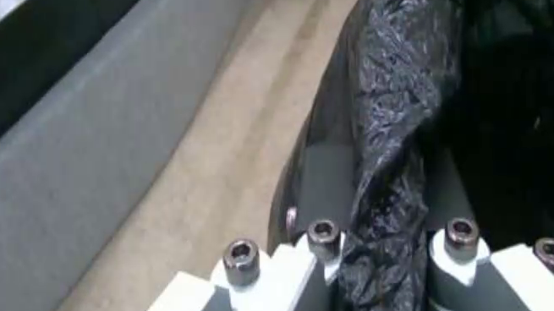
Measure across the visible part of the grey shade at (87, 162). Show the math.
Actual size ≈ 18.7 cm
Opposite edges: (26, 114), (137, 201)
Size in the image = √((137 - 26)² + (201 - 114)²) = 141 px
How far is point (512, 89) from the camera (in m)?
0.187
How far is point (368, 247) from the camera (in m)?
0.099
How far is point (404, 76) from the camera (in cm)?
11.5
